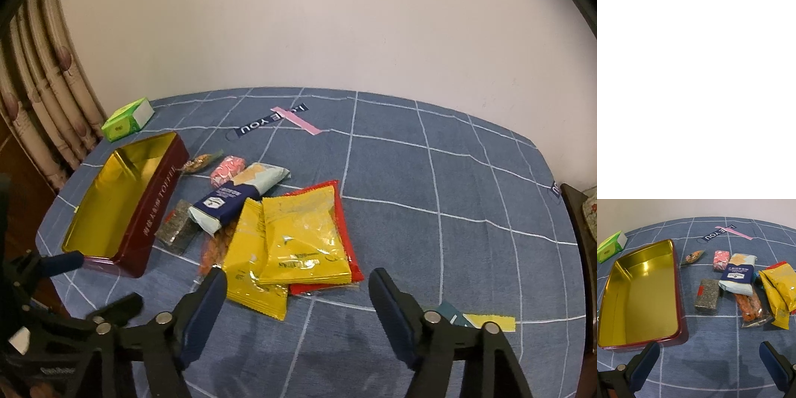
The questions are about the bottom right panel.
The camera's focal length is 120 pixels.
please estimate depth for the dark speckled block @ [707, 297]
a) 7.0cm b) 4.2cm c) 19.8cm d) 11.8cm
c
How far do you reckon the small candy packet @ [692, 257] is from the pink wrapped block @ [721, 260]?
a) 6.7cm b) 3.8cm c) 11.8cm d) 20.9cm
a
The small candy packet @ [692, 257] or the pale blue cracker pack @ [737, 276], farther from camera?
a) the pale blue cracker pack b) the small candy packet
b
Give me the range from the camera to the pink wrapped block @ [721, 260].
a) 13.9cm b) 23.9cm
b
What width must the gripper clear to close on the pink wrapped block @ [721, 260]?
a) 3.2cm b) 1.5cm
a
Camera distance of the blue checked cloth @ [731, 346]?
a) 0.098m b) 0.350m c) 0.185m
c
